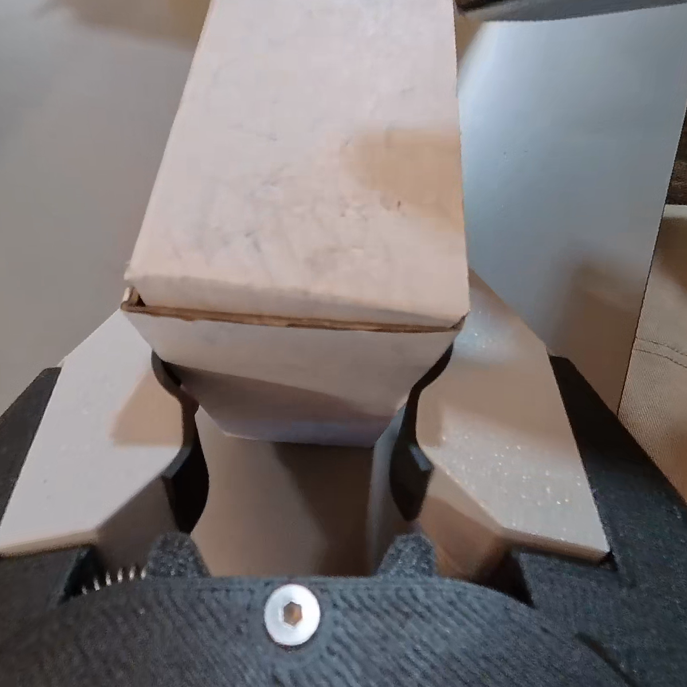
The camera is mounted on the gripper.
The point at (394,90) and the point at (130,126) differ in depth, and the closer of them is the point at (394,90).
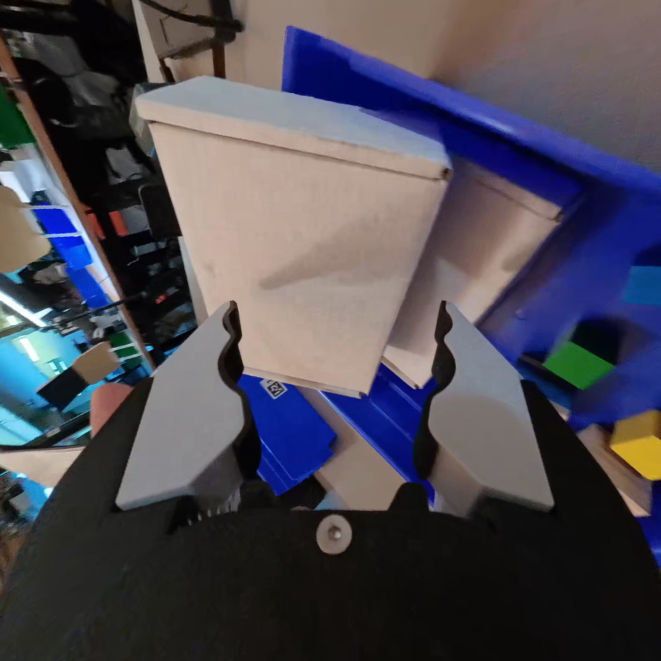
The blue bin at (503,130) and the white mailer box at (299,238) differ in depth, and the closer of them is the blue bin.
